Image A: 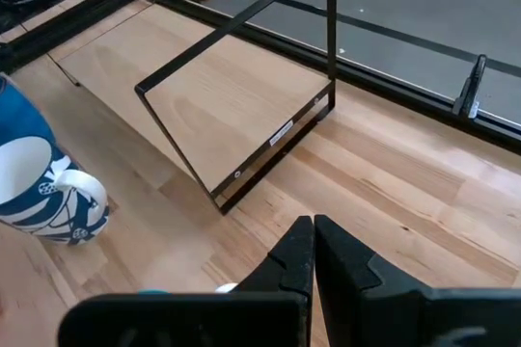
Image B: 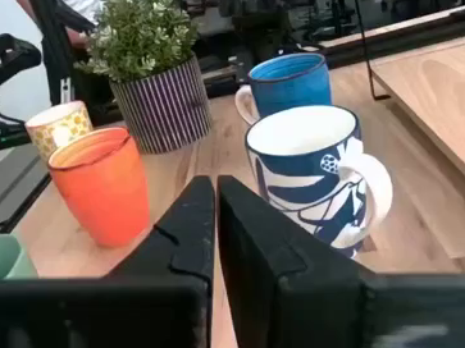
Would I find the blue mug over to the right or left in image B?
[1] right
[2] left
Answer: 1
